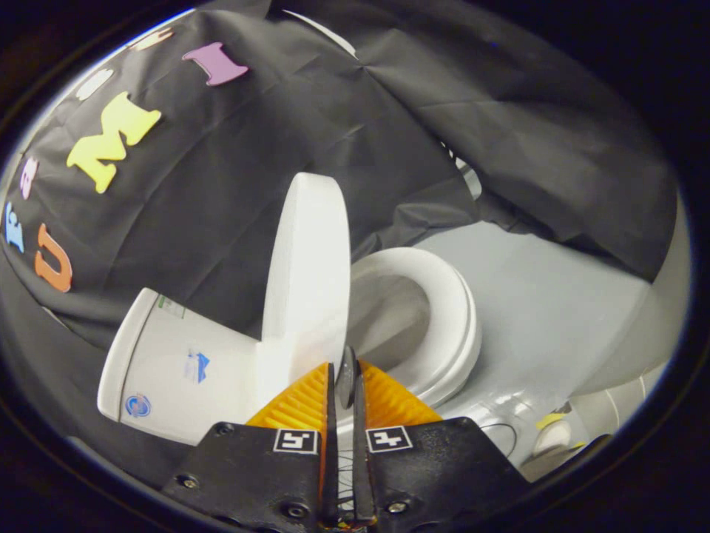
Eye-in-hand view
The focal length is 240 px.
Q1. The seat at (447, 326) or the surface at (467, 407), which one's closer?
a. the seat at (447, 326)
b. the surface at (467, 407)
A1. a.

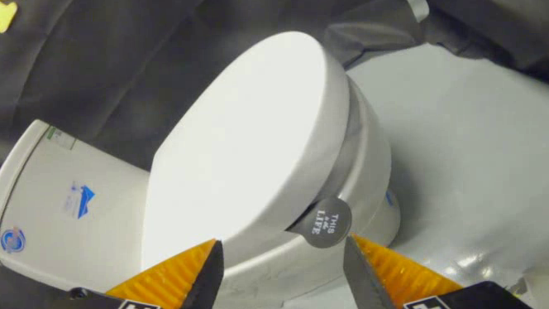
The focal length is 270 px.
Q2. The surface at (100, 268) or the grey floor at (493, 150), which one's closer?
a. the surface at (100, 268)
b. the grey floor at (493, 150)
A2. a.

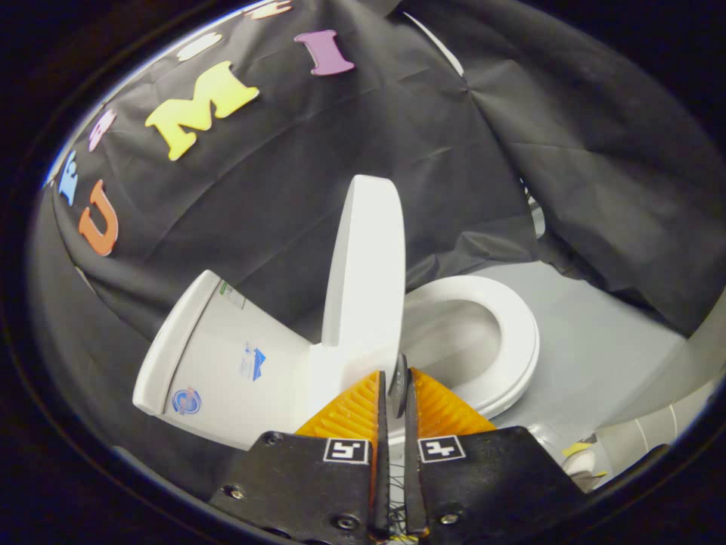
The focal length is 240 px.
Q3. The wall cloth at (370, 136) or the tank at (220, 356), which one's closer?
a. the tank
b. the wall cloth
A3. a.

